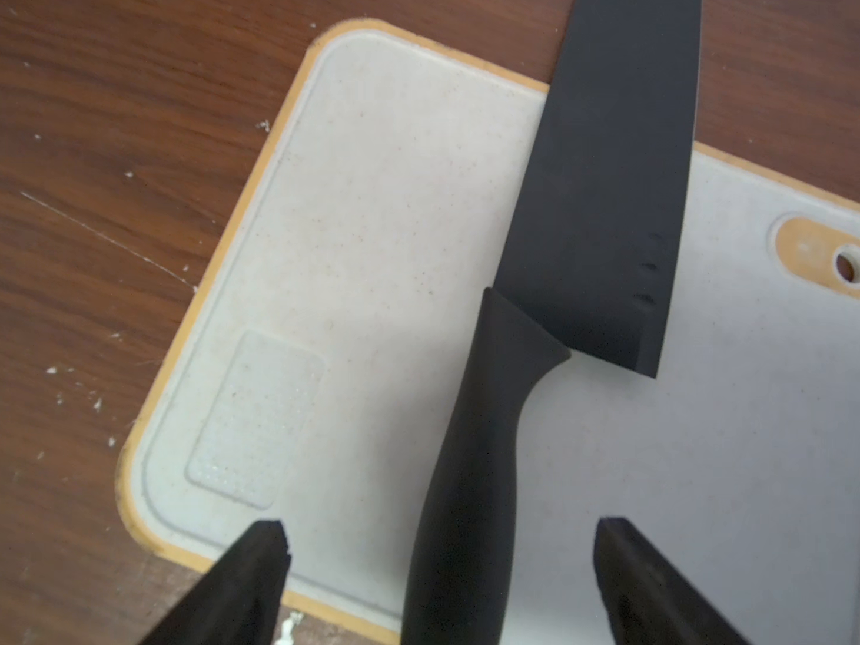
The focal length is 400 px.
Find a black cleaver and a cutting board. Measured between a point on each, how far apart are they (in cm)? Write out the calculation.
Black cleaver: pixel (578, 293), depth: about 15.3 cm
Cutting board: pixel (743, 453), depth: about 14.7 cm
Difference in the image plane: about 8.1 cm
Depth difference = 15.3 - 14.7 = 0.6 cm
Straight-line distance = sqrt(difference in the image plane^2 + depth difference^2) = sqrt(8.1^2 + 0.6^2) = 8.1 cm
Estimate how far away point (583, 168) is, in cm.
16.4
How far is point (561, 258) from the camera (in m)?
0.15
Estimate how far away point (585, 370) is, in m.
0.15
